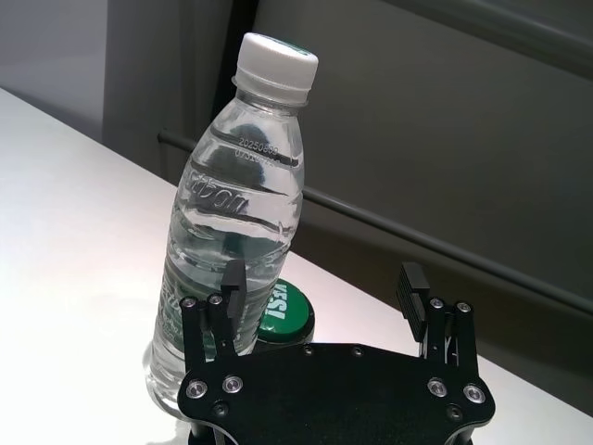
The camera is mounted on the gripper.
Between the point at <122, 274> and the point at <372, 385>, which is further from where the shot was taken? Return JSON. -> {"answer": "point at <122, 274>"}
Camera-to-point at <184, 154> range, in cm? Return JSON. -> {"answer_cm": 83.0}
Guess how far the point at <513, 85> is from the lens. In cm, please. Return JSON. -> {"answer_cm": 68.2}
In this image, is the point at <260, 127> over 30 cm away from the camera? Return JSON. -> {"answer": false}
